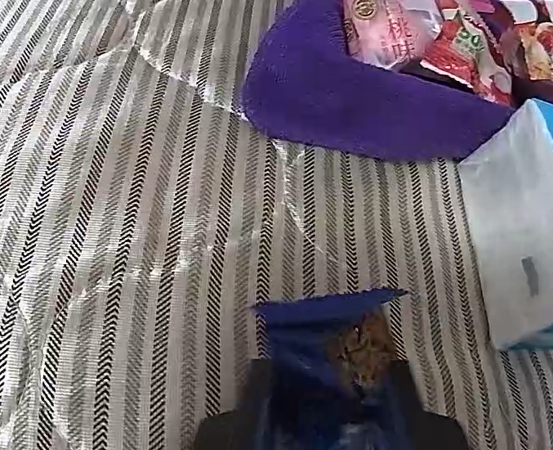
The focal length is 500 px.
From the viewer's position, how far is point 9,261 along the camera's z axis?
0.468ft

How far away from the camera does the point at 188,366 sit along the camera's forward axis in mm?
141

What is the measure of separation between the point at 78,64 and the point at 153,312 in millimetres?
112

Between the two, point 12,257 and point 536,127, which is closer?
point 12,257

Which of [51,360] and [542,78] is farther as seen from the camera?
[542,78]

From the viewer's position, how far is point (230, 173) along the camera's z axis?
0.599 ft

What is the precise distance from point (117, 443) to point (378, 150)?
0.477 feet

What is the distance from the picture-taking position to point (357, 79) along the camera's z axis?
174 millimetres

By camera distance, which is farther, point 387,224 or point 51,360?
point 387,224

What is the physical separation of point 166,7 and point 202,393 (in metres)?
0.176

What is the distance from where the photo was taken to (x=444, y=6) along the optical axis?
8.57 inches

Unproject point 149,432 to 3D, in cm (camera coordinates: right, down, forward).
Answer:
(-3.6, 5.7, 12.9)

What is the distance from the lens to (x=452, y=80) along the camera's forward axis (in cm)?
20.6

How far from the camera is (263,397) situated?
0.325 feet

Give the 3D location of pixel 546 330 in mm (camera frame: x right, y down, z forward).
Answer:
(92, 36, 152)

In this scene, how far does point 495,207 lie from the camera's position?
0.185 metres

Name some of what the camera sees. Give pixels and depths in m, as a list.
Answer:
- purple towel [337, 96]: 0.180 m
- snacks [467, 38]: 0.205 m
